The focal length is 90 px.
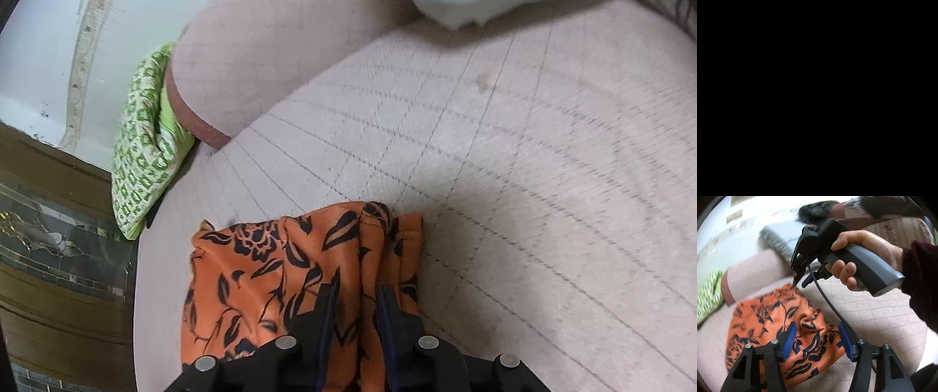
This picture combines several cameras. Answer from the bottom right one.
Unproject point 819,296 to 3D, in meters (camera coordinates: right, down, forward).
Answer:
(0.008, -0.013, 0.315)

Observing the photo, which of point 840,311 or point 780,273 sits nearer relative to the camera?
point 840,311

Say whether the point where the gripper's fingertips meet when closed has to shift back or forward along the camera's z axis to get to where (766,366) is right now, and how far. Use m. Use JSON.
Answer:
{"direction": "back", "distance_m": 0.090}

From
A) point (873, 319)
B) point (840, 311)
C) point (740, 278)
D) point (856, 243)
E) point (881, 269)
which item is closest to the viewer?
point (881, 269)

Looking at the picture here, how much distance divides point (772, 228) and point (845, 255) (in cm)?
64.2

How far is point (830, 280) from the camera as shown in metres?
0.386

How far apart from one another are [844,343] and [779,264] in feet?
1.774

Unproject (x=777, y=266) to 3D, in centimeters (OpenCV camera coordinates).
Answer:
(-23.1, -19.7, 49.0)

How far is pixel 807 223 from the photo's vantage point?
0.599m

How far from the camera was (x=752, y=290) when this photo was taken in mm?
448

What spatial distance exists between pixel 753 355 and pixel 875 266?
0.143 m

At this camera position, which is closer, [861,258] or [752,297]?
[861,258]

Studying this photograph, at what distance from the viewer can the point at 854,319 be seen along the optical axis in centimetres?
21.5

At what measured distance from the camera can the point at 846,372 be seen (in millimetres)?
119

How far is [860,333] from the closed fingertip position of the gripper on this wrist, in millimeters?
116

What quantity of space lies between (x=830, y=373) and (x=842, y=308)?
17.2cm

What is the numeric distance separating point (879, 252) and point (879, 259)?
0.037ft

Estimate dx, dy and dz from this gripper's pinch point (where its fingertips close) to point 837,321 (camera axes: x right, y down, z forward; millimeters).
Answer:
(51, 18, 89)

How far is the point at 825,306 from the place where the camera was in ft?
0.890

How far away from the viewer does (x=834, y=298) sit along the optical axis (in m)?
0.292

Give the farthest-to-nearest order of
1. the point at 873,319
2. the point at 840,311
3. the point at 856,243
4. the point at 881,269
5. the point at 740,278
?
the point at 740,278 → the point at 840,311 → the point at 873,319 → the point at 856,243 → the point at 881,269

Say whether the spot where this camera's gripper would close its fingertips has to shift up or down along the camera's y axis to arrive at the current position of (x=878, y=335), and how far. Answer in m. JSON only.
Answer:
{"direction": "down", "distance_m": 0.044}

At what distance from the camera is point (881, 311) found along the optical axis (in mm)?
208

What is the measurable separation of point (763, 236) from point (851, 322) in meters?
0.809

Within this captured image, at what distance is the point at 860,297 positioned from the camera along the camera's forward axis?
271 mm

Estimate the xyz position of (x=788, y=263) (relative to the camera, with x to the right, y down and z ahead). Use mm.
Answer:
(-168, -218, 501)
